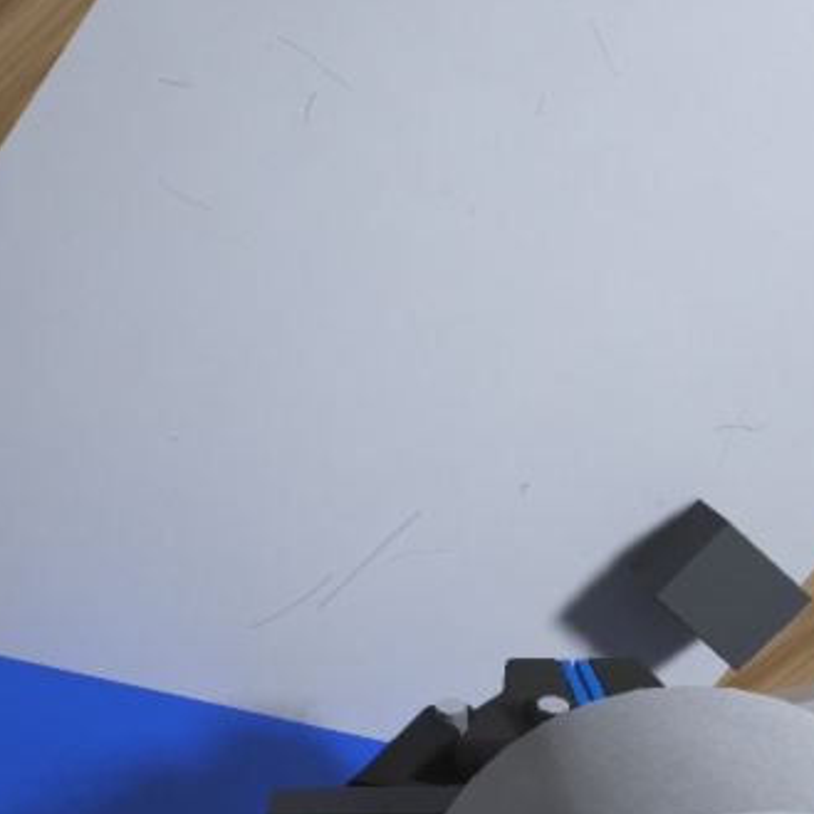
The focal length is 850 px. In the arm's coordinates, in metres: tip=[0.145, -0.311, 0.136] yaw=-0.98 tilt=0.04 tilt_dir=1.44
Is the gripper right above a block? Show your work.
Block: pixel (718, 585)
Where the gripper would land: (522, 566)
Gap right in the picture: about 0.041 m
Gap up in the picture: about 0.002 m
Picture right, in the arm's axes = (cos(yaw), sin(yaw)) = (cos(-0.98), sin(-0.98)) = (0.557, -0.830)
Picture up, in the arm's axes = (-sin(yaw), cos(yaw)) = (0.830, 0.557)
Move = gap right * picture right + gap up * picture up = 0.041 * (0.557, -0.830) + 0.002 * (0.830, 0.557) = (0.024, -0.033) m
Target = tip + move = (0.145, -0.311) + (0.024, -0.033) = (0.169, -0.344) m
Length of the move = sqrt(0.024^2 + (-0.033)^2) = 0.041 m
Lined up (within 0.02 m)? 0.041 >= 0.02, so no
